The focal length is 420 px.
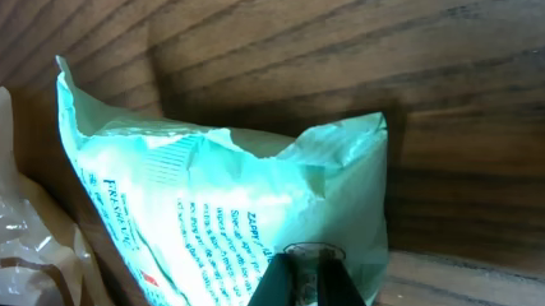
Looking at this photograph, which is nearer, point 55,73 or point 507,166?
point 507,166

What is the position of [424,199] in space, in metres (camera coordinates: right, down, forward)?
(0.032, 0.010, 0.083)

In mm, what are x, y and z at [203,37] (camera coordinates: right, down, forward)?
(-17, -29, 103)

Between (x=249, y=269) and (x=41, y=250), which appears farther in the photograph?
(x=41, y=250)

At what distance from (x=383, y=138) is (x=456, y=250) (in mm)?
30

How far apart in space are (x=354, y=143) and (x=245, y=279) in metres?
0.043

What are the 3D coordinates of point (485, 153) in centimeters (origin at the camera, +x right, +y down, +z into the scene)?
(3.8, 0.0, 7.0)

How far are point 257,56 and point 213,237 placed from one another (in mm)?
41

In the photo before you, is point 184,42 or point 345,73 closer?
point 345,73

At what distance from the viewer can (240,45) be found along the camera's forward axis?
0.316 feet

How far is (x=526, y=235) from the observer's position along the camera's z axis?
7.2 cm

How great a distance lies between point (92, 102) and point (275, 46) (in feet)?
0.159

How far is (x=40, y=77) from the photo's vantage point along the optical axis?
17.3 centimetres

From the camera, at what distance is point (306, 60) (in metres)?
0.086

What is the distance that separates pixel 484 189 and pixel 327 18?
0.044 m

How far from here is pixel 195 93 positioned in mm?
115

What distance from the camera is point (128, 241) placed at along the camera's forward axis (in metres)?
0.113

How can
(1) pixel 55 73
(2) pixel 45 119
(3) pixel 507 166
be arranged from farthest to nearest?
(2) pixel 45 119, (1) pixel 55 73, (3) pixel 507 166

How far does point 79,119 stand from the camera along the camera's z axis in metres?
0.101

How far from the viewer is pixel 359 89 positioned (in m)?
0.081

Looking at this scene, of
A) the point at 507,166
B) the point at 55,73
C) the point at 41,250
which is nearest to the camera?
the point at 507,166

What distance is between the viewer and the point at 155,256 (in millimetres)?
110

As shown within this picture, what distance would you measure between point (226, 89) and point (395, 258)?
2.29 inches
